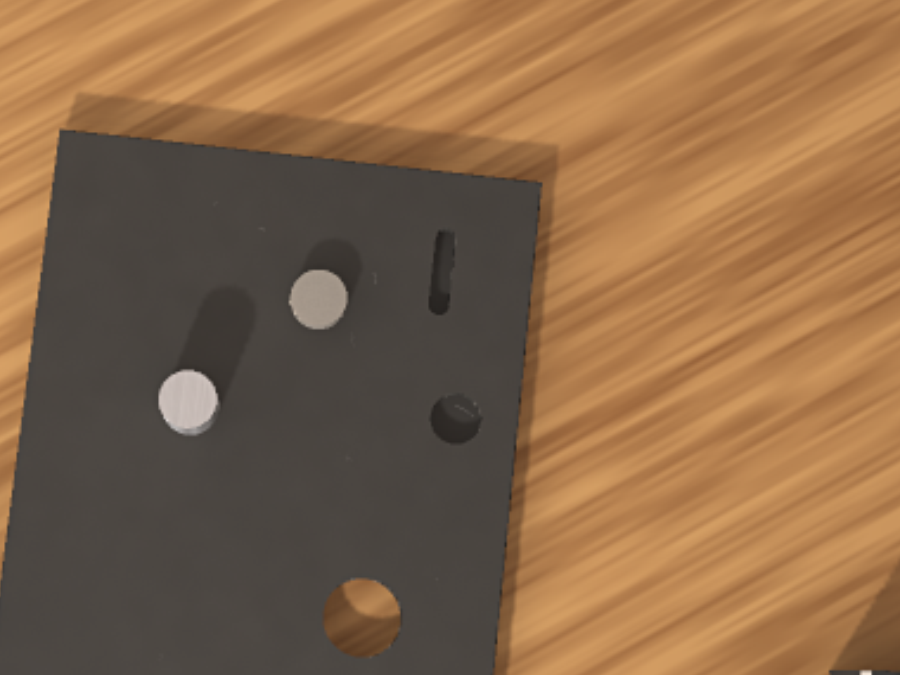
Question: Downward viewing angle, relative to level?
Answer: 81°

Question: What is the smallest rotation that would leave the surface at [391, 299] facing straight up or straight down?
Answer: 0°

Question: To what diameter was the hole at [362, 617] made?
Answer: 2 centimetres

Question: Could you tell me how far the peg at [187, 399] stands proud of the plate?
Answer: 2 centimetres

